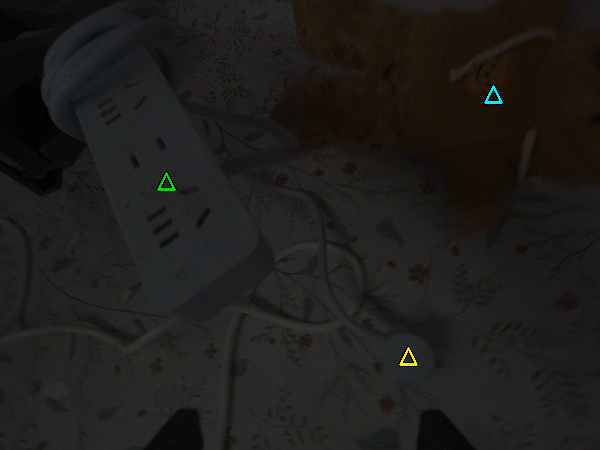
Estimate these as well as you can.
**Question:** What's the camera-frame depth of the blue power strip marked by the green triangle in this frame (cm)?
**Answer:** Roughly 13.9 cm

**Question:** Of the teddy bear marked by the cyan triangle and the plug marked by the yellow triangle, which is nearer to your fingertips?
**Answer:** The plug

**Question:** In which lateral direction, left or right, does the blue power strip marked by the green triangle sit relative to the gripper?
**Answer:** Left

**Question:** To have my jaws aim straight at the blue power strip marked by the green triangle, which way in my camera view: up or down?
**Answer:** Up

